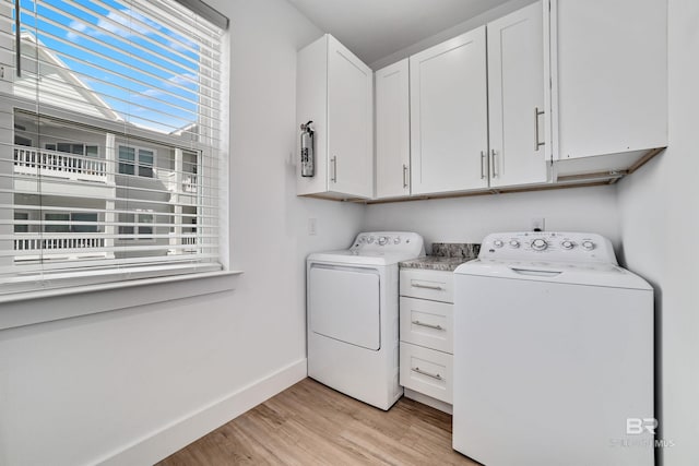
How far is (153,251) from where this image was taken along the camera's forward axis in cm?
138

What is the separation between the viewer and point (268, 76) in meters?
1.81

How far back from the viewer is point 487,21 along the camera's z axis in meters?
2.03

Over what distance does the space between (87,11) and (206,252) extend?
1.14 metres

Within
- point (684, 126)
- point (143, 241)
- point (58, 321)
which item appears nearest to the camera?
point (684, 126)

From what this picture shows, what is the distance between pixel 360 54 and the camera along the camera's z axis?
2516mm

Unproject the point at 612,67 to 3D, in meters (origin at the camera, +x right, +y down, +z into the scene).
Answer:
(1.04, -0.66, 1.11)

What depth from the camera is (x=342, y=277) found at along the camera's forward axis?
6.12 ft

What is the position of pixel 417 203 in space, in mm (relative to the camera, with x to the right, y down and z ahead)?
(584, -252, 2383)

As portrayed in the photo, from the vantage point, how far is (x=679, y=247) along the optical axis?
86 centimetres

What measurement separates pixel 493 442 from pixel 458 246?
1.26m

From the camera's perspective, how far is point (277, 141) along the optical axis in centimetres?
187

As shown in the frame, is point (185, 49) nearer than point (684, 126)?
No

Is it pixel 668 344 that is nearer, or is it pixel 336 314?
pixel 668 344

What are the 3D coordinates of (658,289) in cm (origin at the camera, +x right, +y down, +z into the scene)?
(115, 21, 103)

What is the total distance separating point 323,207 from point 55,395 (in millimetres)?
1715

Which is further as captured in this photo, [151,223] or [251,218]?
[251,218]

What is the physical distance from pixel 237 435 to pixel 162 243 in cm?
108

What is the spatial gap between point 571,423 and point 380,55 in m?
2.82

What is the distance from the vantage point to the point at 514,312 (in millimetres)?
1204

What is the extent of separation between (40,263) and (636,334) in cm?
220

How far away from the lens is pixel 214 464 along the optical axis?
1.30 m

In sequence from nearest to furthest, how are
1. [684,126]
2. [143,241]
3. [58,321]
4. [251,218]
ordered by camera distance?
[684,126] < [58,321] < [143,241] < [251,218]
